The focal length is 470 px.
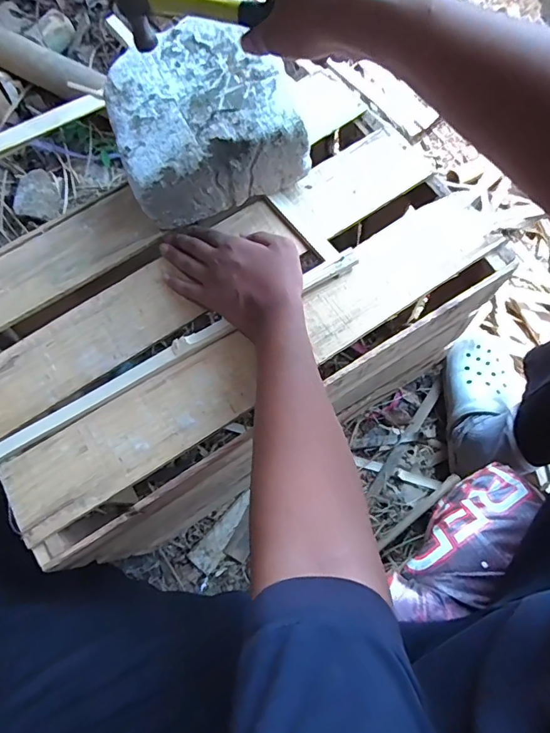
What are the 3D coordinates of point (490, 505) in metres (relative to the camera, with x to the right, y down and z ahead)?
(0.266, 0.171, 0.582)

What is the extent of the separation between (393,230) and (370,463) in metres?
0.423

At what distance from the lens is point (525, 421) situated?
636 mm

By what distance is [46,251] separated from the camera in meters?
0.566

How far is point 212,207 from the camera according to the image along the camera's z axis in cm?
54.3

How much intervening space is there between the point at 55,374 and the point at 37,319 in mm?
251

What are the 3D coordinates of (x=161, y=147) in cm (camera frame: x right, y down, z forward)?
(-11.6, -22.4, 48.3)

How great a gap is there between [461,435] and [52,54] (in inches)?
41.03

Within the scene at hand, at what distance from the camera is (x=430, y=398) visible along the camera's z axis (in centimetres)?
83.3

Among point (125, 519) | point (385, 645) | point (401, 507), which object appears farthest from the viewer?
point (401, 507)

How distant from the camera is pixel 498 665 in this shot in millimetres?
308

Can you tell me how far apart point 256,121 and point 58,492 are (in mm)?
420

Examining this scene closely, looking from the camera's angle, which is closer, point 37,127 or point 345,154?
point 345,154

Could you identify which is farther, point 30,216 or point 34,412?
point 30,216

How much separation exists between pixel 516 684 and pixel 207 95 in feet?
1.840

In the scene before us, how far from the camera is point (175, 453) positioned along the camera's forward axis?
0.479 meters

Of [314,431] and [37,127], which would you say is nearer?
[314,431]

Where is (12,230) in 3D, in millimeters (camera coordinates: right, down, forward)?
(-527, -272, 948)

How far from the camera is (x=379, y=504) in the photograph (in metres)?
0.791

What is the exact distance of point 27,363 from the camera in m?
0.523

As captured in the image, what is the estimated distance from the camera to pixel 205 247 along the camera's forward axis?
0.510 metres

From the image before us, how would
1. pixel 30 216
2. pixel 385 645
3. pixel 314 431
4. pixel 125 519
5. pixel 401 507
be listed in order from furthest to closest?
1. pixel 30 216
2. pixel 401 507
3. pixel 125 519
4. pixel 314 431
5. pixel 385 645

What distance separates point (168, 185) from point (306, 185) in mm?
170
